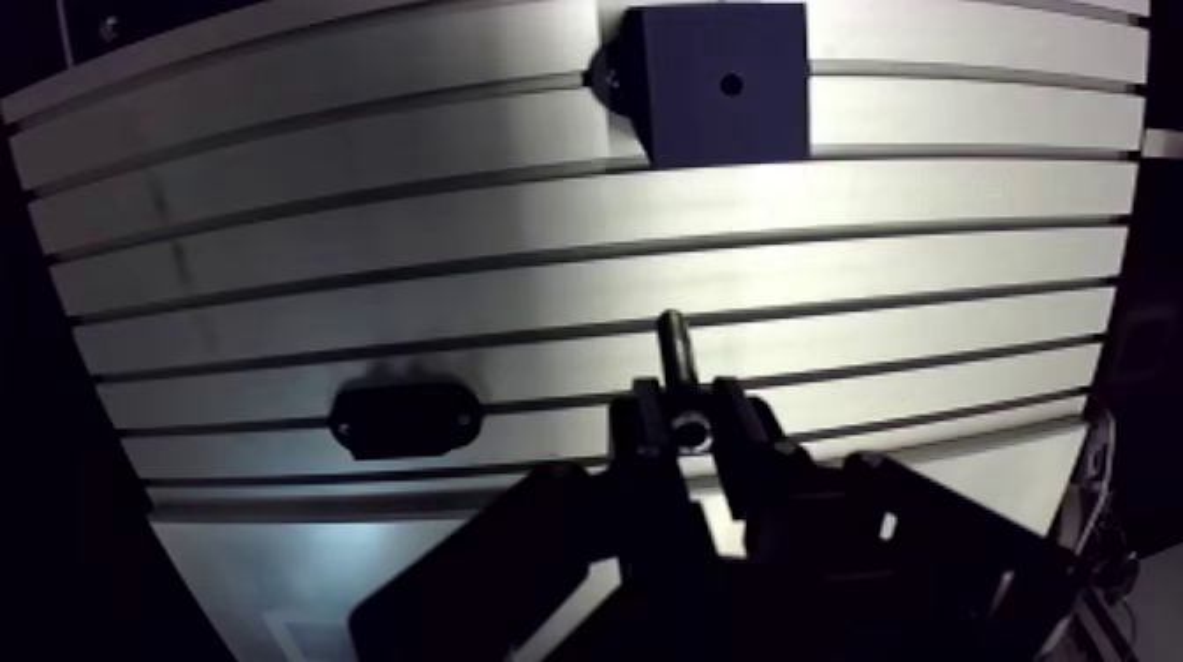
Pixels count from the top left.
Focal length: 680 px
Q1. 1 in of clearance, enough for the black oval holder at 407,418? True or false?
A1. False.

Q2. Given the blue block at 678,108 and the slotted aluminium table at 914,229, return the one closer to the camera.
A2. The blue block.

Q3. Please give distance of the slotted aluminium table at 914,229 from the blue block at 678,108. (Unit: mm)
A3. 202 mm.

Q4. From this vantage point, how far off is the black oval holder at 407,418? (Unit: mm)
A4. 425 mm.

